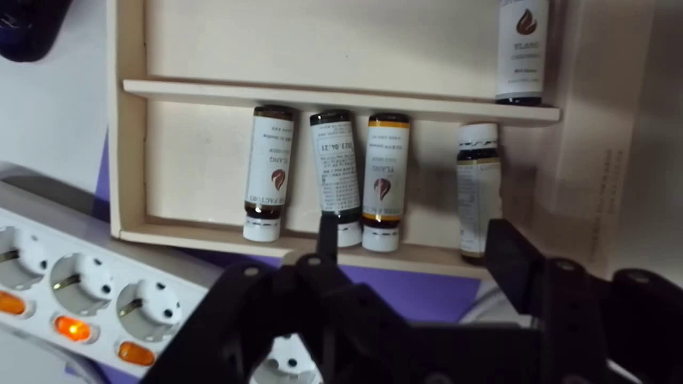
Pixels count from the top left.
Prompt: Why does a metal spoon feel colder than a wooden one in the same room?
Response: Metal conducts heat away from your hand faster than wood does.

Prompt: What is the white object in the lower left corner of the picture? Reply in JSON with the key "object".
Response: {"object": "power strip"}

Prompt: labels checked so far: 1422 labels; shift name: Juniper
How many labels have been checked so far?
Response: So far, 1422 labels have been checked.

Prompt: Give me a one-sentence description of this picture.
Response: Seen from above, a pale wooden box with a divider holds small labelled bottles, with a white power strip beside it and my dark gripper in front.

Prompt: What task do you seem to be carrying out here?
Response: I seem to be picking up or arranging small bottles in a wooden box.

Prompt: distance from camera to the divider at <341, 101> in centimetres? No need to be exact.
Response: In camera coordinates, the divider at <341, 101> has a depth of 22 cm.

